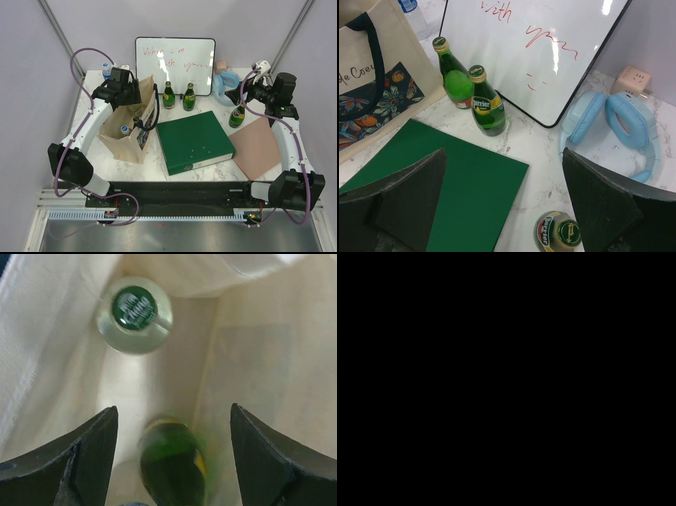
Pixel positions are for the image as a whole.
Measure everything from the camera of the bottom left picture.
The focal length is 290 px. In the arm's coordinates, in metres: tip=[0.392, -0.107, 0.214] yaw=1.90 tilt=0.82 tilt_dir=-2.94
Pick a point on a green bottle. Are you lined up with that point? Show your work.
Green bottle: at (173, 472)
Where the gripper would land if lowered straight down: (153, 382)
Error right in the image ~ 0.009 m
Error up in the image ~ -0.064 m
Image right, in the arm's axes = (cos(yaw), sin(yaw)) = (cos(1.90), sin(1.90)) = (-0.323, 0.946)
Image up, in the arm's axes = (-sin(yaw), cos(yaw)) = (-0.946, -0.323)
Move = error right * image right + error up * image up = 0.009 * (-0.323, 0.946) + (-0.064) * (-0.946, -0.323) = (0.058, 0.029) m
Target = tip + move = (0.392, -0.107) + (0.058, 0.029) = (0.450, -0.078) m
Distance to move = sqrt(0.058**2 + 0.029**2) = 0.065 m
Lined up (within 0.02 m)? 0.065 >= 0.02, so no
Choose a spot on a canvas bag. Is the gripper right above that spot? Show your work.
Canvas bag: at (267, 348)
Where the gripper would land if lowered straight down: (153, 382)
Error right in the image ~ 0.086 m
Error up in the image ~ 0.036 m
Image right, in the arm's axes = (cos(yaw), sin(yaw)) = (cos(1.90), sin(1.90)) = (-0.323, 0.946)
Image up, in the arm's axes = (-sin(yaw), cos(yaw)) = (-0.946, -0.323)
Move = error right * image right + error up * image up = 0.086 * (-0.323, 0.946) + 0.036 * (-0.946, -0.323) = (-0.062, 0.070) m
Target = tip + move = (0.392, -0.107) + (-0.062, 0.070) = (0.330, -0.037) m
Distance to move = sqrt((-0.062)**2 + 0.070**2) = 0.094 m
Lined up (within 0.02 m)? 0.094 >= 0.02, so no
